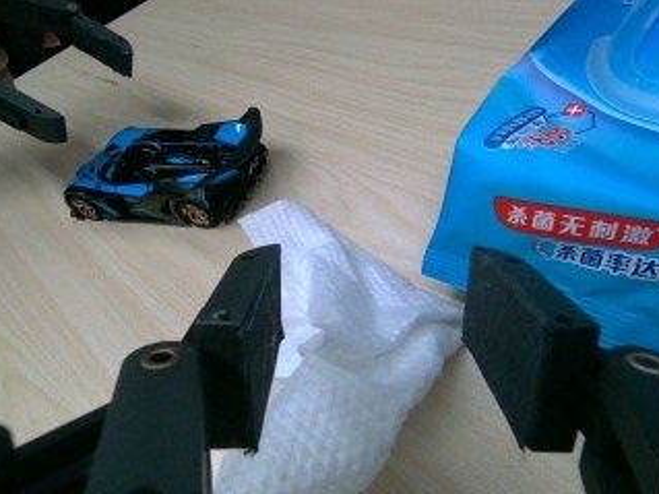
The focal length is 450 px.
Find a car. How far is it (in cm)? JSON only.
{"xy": [166, 174], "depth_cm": 25.2}
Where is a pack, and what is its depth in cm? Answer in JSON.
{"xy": [637, 153], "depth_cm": 13.0}
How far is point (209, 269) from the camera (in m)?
0.231
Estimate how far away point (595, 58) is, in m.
0.166
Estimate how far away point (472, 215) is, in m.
0.151
